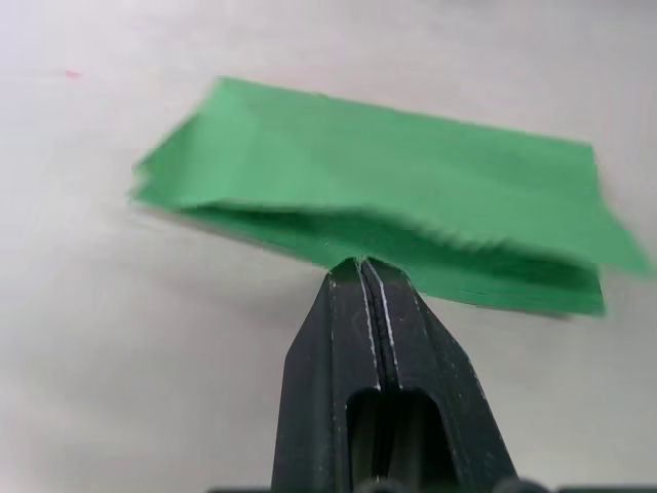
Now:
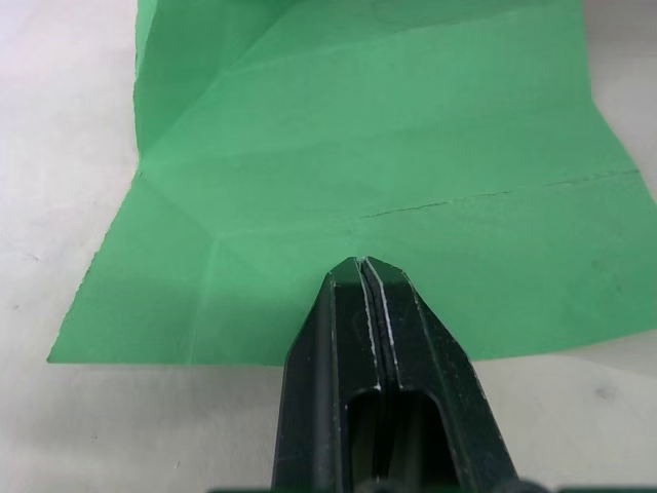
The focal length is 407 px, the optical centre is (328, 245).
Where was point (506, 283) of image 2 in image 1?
[447, 131]
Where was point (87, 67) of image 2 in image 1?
out of view
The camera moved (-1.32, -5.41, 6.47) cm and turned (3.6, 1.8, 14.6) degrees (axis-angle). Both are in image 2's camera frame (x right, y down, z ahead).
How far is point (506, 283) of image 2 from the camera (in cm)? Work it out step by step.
Match in image 1: (447, 131)
Lens distortion: small
With the camera's turn undone = (447, 131) rotated by (-3.6, -1.8, -14.6) degrees = (403, 135)
Parallax in y = 135 - 283 = -148 px
Pixels from centre = 135 - 245 = -110 px
Depth = (focal length * move down - pixels from centre * move ahead) / parallax = (407 * (-5.41) - (-110) * 6.47) / (-148) = (-2201.87 - (-711.7)) / (-148) = -1490.17 / (-148) = 10.1 cm
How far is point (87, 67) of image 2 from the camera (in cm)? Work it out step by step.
Match in image 1: out of view, so can't triangulate
Depth by eye: about 17.2 cm
